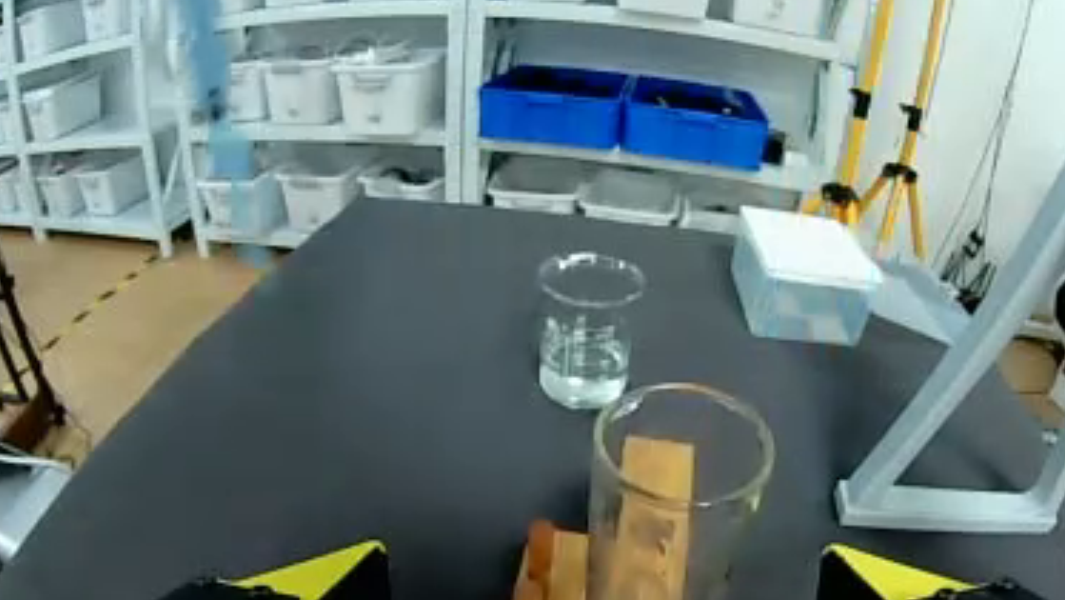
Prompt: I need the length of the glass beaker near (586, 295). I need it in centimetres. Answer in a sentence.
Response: The longest measurement of the glass beaker near (586, 295) is around 9.8 centimetres.

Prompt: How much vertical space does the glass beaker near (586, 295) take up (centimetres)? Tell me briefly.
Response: The glass beaker near (586, 295) rises 8.2 centimetres from the tabletop.

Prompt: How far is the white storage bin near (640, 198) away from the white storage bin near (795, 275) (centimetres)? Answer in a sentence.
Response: The estimated distance from the white storage bin near (795, 275) to the white storage bin near (640, 198) is 160.4 centimetres.

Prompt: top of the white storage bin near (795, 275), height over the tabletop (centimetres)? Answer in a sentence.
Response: Measured up from the tabletop, the highest point of the white storage bin near (795, 275) is at 6.4 centimetres.

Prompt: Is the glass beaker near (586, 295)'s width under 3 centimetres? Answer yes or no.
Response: no

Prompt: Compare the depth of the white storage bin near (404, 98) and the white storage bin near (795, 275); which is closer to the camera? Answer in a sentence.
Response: From the camera's viewpoint, the closer of the white storage bin near (404, 98) and the white storage bin near (795, 275) is the white storage bin near (795, 275).

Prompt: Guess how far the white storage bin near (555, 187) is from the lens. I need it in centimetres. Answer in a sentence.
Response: The white storage bin near (555, 187) has a depth from the camera of 197.6 centimetres.

